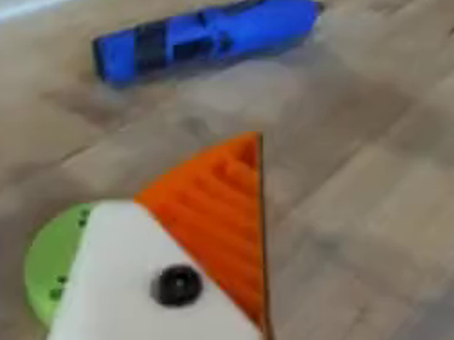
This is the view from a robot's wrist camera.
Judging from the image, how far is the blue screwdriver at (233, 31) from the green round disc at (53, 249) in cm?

My estimate is 24.9 cm.

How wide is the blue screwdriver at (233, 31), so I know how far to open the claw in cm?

About 4.2 cm.

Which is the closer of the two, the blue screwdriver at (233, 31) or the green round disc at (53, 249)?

It's the green round disc.

